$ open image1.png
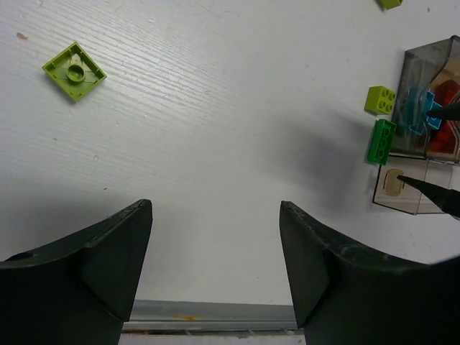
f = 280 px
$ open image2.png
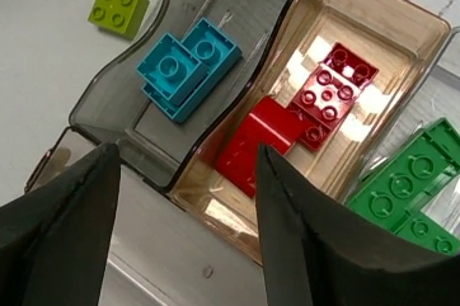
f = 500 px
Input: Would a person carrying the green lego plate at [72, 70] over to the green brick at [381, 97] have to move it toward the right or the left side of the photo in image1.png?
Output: right
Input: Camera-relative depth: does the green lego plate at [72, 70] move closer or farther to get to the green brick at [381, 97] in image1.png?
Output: farther
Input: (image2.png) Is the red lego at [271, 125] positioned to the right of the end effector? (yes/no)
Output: yes
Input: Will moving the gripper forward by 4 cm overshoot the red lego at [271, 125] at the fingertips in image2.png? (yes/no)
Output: no
